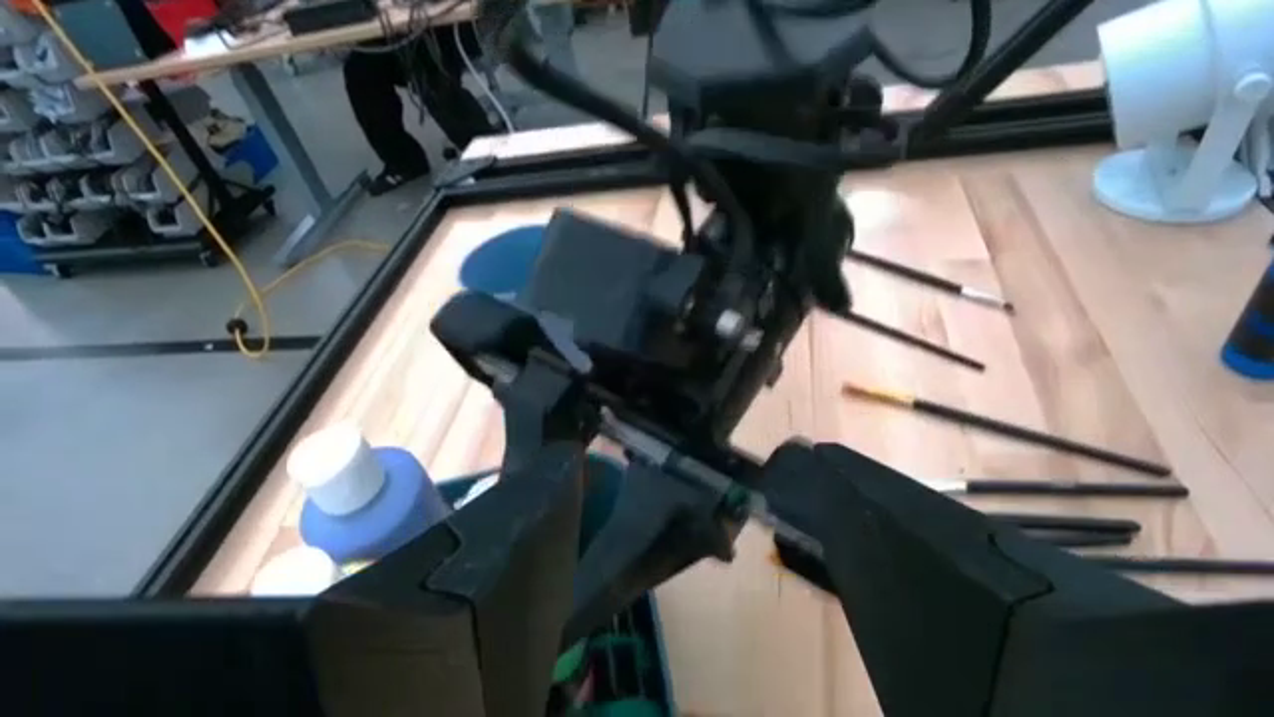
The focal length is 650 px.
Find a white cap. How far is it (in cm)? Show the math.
Pixel: (333, 465)
Edge pixels: (307, 496), (366, 443)
Apparent size = √((366 − 307)² + (496 − 443)²) = 79 px
Physical size ≈ 2.7 cm
Depth = focal length × physical size ÷ apparent size = 650 × 2.7 ÷ 79 = 22.2 cm
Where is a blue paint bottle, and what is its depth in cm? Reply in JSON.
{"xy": [373, 500], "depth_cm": 23.7}
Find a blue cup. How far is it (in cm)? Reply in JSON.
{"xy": [498, 267], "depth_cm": 44.1}
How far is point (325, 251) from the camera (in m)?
2.616
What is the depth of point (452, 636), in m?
0.055
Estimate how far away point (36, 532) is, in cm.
173.1
